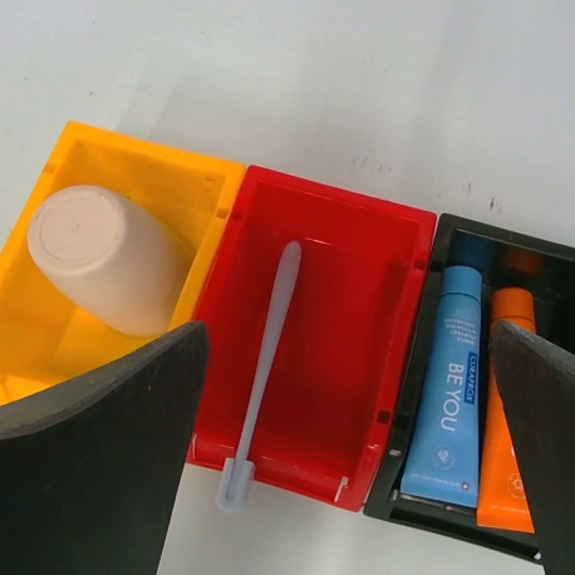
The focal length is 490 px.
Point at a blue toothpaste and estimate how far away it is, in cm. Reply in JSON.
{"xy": [442, 465], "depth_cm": 28.5}
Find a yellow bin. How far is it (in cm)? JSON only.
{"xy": [29, 339], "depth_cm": 31.2}
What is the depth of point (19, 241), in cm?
28.7
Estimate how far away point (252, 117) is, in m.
0.405
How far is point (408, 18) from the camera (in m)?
0.438
